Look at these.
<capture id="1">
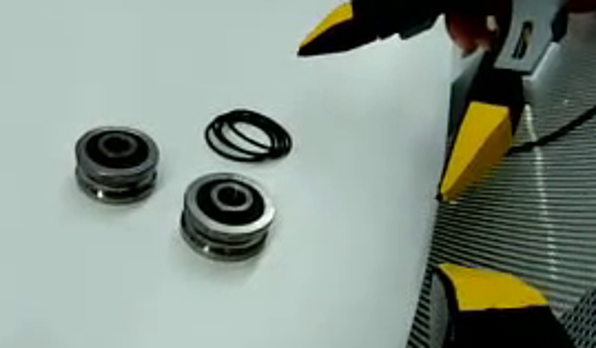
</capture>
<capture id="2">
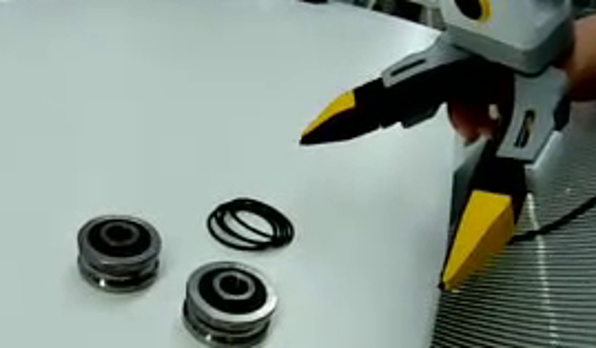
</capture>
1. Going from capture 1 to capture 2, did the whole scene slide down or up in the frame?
Down
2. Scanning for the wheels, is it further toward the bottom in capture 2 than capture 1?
Yes
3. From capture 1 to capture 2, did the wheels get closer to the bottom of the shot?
Yes
